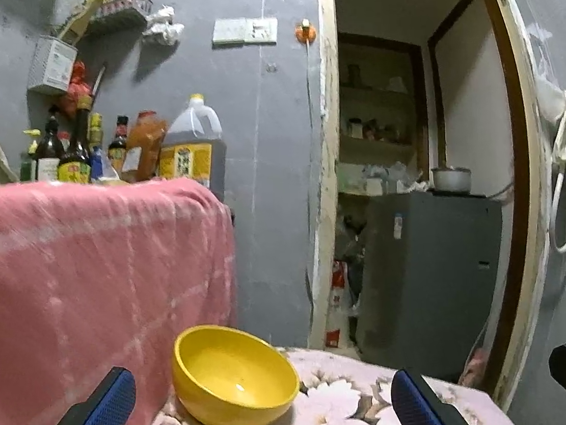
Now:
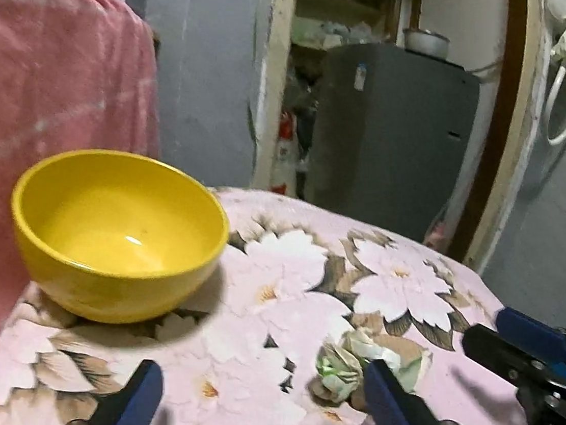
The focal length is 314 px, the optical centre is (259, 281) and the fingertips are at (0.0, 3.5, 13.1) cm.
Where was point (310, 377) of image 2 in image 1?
out of view
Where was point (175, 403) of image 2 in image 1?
out of view
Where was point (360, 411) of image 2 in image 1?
out of view
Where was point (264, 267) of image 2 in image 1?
[319, 404]
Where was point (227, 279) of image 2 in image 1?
[296, 411]
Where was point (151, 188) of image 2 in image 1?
[247, 353]
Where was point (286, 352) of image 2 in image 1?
out of view
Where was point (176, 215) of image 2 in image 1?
[262, 371]
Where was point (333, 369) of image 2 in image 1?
out of view
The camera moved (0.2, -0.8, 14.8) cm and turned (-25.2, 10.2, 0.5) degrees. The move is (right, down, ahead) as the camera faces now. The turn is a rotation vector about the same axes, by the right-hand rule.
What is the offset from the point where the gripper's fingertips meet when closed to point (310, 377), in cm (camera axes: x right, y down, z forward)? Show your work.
Same point in image 1: out of view, so can't triangulate
Depth by eye ≈ 18.4 cm
Right of the camera ≈ 3.1 cm
Down from the camera ≈ 5.9 cm
From the fingertips = (right, down, depth) − fingertips = (3.1, 5.9, 18.4) − (0.0, 3.5, 13.1) = (3.1, 2.4, 5.3) cm
Between the fingers? no
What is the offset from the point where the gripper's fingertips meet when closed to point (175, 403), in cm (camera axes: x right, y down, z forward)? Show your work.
Same point in image 1: out of view, so can't triangulate
Depth by eye ≈ 14.8 cm
Right of the camera ≈ -4.3 cm
Down from the camera ≈ 6.2 cm
From the fingertips = (right, down, depth) − fingertips = (-4.3, 6.2, 14.8) − (0.0, 3.5, 13.1) = (-4.3, 2.7, 1.7) cm
Between the fingers? no
